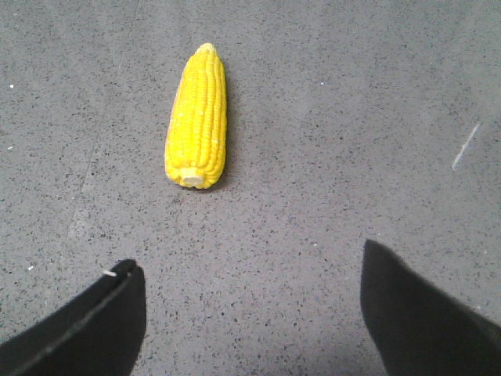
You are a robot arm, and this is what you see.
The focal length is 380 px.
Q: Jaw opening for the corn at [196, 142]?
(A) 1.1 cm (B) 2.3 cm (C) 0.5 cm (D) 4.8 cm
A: D
